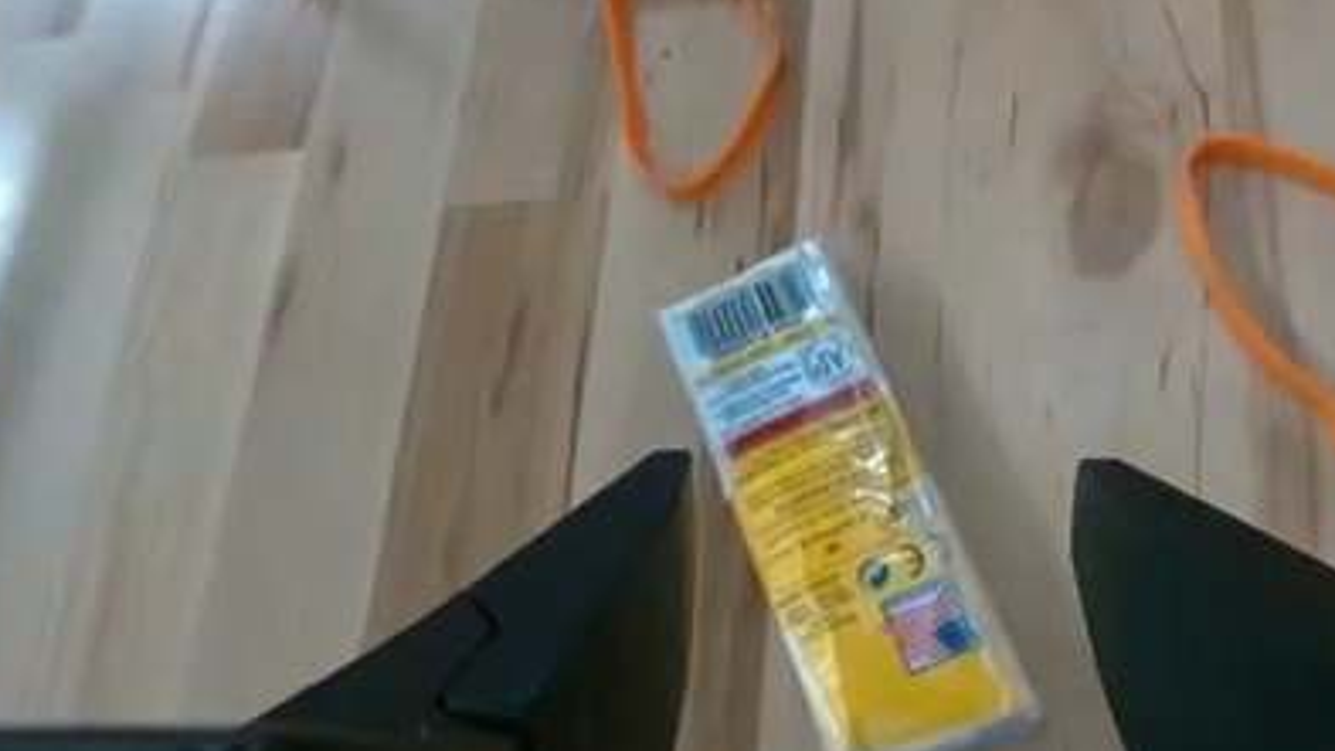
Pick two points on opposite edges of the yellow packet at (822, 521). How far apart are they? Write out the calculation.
Physical size ≈ 3.4 cm
Opposite edges: (752, 549), (929, 479)
Apparent size = √((929 - 752)² + (549 - 479)²) = 190 px
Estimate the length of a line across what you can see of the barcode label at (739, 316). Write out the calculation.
Physical size ≈ 2.5 cm
Opposite edges: (691, 341), (806, 283)
Apparent size = √((806 - 691)² + (341 - 283)²) = 129 px
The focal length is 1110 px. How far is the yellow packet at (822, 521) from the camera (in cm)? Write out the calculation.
Depth = focal length × physical size / apparent size = 1110 × 3.4 / 190 = 19.9 cm
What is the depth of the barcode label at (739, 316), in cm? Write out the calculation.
Depth = focal length × physical size / apparent size = 1110 × 2.5 / 129 = 21.5 cm
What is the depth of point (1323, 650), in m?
0.067
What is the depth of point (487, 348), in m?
0.246
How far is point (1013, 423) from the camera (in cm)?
20.9
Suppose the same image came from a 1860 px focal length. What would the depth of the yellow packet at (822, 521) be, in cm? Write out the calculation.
Depth = focal length × physical size / apparent size = 1860 × 3.4 / 190 = 33.3 cm
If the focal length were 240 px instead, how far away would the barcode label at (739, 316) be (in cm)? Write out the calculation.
Depth = focal length × physical size / apparent size = 240 × 2.5 / 129 = 4.7 cm
